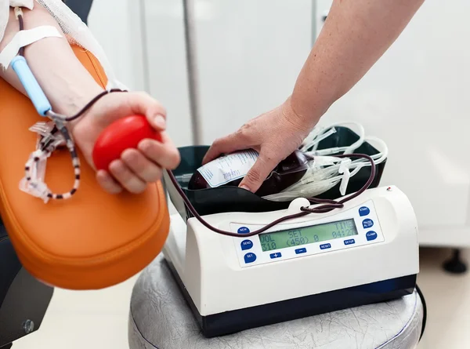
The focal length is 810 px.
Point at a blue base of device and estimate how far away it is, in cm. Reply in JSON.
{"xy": [296, 306], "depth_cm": 94.5}
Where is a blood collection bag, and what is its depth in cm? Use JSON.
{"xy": [243, 165], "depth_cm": 97.6}
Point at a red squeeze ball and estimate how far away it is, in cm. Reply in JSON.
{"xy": [121, 139], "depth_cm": 72.6}
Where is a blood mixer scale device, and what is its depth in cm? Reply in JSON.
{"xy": [292, 260], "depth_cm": 92.7}
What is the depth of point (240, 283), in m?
0.91
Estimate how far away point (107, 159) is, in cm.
73.6
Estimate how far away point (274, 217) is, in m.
0.95
